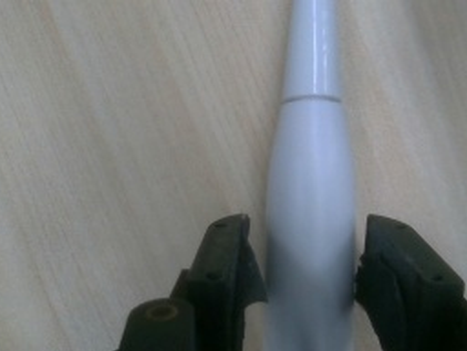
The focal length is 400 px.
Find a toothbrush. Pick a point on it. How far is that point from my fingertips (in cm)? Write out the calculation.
Where the fingertips would meet: pixel (300, 242), depth ≈ 11.2 cm
Toothbrush: pixel (311, 233), depth ≈ 8.8 cm
Ahead = object depth − fingertip depth = 8.8 − 11.2 = -2.4 cm
Right of the fingertips ≈ 0.0 cm
Down from the fingertips ≈ -0.3 cm
Straight-line distance = √(ahead² + right² + down²) = √((-2.4)² + 0.0² + (-0.3)²) = 2.4 cm
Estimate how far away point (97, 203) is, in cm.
12.1
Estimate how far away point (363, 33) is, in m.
0.12
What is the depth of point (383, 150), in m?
0.12
